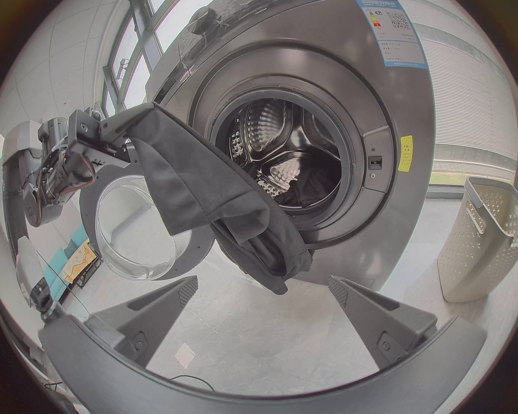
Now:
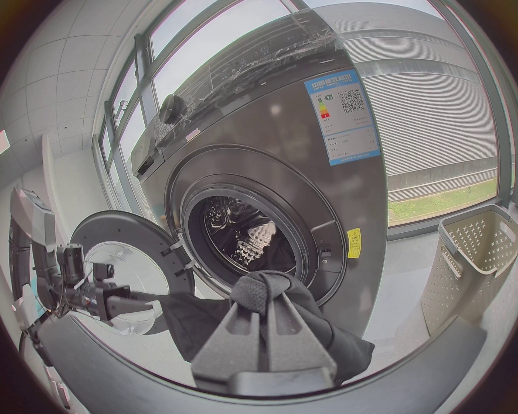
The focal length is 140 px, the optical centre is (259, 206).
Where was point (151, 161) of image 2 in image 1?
[170, 85]
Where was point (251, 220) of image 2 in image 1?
[275, 157]
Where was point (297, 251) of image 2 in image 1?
[345, 160]
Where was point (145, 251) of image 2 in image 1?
hidden
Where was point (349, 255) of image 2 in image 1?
[399, 168]
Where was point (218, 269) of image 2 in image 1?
hidden
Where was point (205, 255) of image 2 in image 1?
hidden
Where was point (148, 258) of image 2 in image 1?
hidden
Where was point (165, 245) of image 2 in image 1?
hidden
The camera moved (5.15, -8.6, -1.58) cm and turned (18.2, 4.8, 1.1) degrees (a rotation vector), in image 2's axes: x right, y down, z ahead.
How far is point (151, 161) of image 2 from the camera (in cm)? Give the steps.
Match in image 1: (170, 85)
Lens distortion: too large to triangulate
Depth ≈ 29.4 cm
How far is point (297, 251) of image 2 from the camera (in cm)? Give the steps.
Match in image 1: (345, 160)
Lens distortion: too large to triangulate
Depth ≈ 23.8 cm
